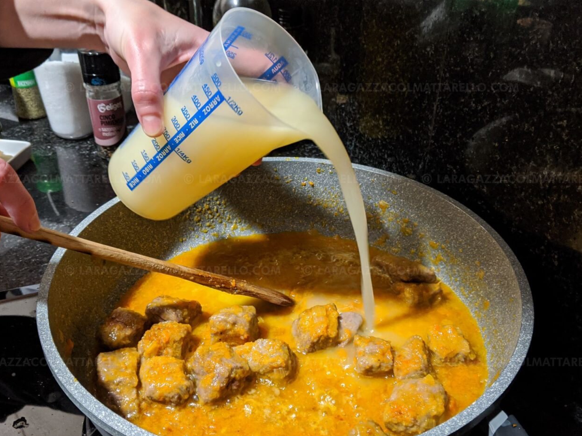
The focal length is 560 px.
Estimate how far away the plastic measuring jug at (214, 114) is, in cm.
39.3
